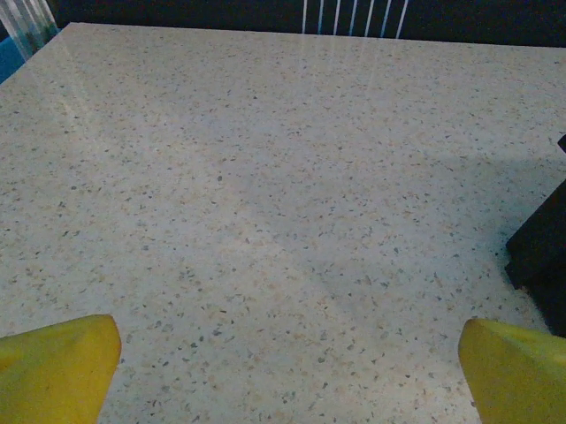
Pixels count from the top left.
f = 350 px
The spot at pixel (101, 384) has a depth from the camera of 87 millimeters.
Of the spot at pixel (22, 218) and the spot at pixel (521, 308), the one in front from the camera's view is the spot at pixel (521, 308).
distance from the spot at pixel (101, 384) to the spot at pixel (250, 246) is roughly 126 millimeters
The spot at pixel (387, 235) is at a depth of 215 millimeters.
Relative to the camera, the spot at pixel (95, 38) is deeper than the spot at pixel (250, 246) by 174 millimeters.
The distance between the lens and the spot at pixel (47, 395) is 68 millimeters.
